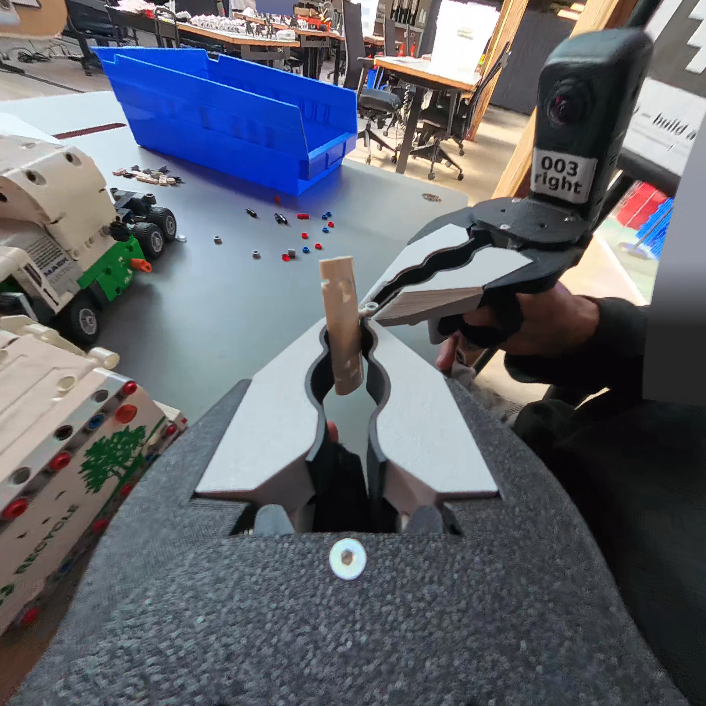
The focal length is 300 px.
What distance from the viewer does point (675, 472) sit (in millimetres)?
189

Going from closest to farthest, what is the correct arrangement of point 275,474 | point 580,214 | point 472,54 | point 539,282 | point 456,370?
point 275,474 → point 539,282 → point 580,214 → point 456,370 → point 472,54

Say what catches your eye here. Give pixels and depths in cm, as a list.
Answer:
- grey table (214, 305): 25.1 cm
- cream-white panel assembly (342, 324): 11.7 cm
- blue bin (236, 118): 36.9 cm

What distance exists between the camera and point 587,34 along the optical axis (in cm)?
14.5

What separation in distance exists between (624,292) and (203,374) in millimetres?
2732

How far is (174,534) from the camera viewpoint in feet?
0.18

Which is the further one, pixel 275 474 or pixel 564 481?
pixel 564 481

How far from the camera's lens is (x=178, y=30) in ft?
7.72

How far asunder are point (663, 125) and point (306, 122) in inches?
20.56

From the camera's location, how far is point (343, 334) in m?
0.12

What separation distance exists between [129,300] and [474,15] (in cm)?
420.5

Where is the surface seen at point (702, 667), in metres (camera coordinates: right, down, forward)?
(0.159, 0.143, 0.135)

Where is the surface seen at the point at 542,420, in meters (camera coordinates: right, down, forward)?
(0.219, 0.078, 0.343)

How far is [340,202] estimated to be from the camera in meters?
0.43

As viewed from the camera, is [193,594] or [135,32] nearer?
[193,594]

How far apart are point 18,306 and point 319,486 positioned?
176 mm

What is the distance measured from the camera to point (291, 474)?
0.221 ft

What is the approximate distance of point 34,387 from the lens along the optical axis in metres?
0.12
